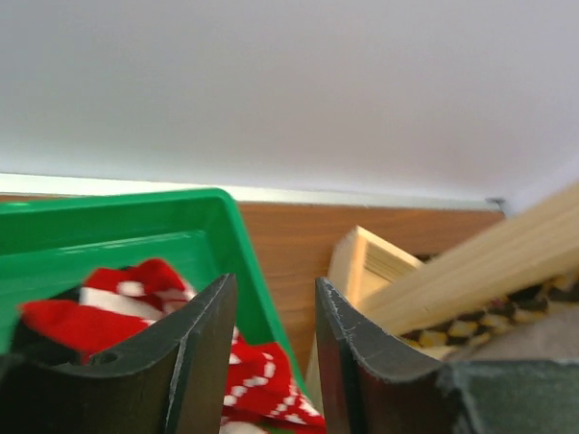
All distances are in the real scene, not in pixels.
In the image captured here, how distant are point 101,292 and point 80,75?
7.05 inches

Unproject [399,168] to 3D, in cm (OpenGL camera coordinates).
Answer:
(16.9, 7.4, -56.9)

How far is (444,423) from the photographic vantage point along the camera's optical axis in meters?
0.03

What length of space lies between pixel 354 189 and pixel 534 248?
1.195 ft

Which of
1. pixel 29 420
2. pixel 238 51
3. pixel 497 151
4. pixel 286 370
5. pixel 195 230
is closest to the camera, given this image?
pixel 29 420

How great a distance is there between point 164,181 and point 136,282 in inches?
7.49

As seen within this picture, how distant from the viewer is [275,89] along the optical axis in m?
0.37

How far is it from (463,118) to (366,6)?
25.6 centimetres

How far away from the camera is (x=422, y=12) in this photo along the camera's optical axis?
344 millimetres

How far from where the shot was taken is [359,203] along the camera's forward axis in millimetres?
566

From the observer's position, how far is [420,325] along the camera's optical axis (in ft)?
0.98

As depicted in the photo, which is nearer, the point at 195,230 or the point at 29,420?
the point at 29,420

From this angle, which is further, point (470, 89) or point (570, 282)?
point (470, 89)

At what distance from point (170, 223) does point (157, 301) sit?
0.10m

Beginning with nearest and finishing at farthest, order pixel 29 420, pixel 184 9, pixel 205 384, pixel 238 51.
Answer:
pixel 29 420, pixel 205 384, pixel 184 9, pixel 238 51

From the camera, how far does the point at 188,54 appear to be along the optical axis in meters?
0.31

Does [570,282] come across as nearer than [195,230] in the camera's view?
Yes

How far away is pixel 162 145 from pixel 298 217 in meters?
0.18

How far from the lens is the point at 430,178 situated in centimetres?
62.6

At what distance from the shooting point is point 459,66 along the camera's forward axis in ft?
1.37

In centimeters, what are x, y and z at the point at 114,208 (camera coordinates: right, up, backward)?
(-14.5, 0.7, -31.1)

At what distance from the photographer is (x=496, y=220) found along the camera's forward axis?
0.71 metres

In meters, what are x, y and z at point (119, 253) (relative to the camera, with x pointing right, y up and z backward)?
(-0.156, -0.034, -0.345)
